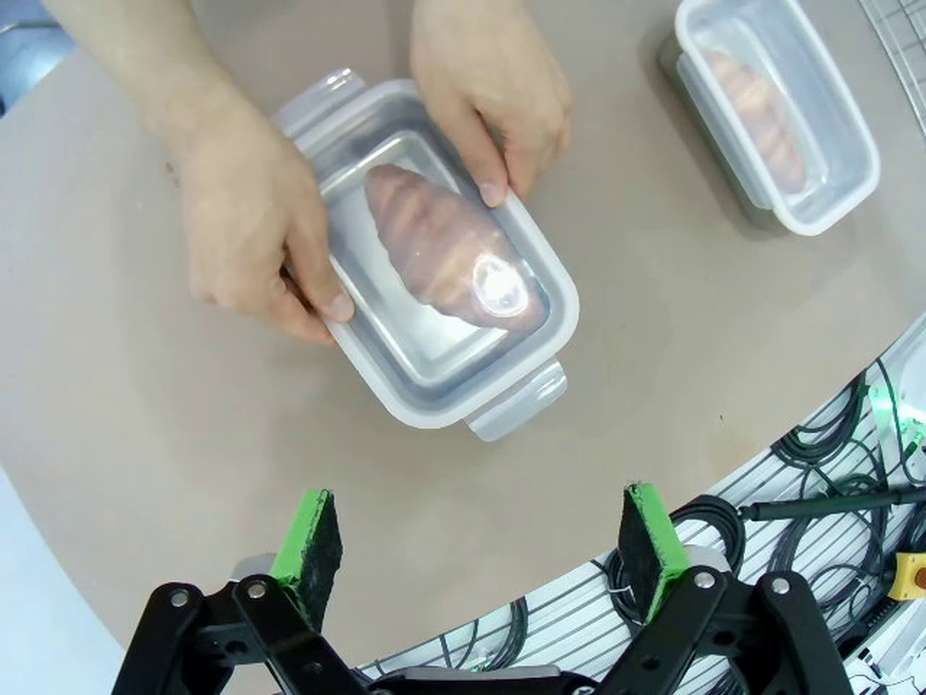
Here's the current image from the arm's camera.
<question>Please estimate the real-world length of the golden croissant, taking its longest visible dimension.</question>
<answer>133 mm</answer>
<question>Can I get the width of the golden croissant?</question>
<answer>68 mm</answer>
<question>depth from camera for the golden croissant</question>
<answer>311 mm</answer>
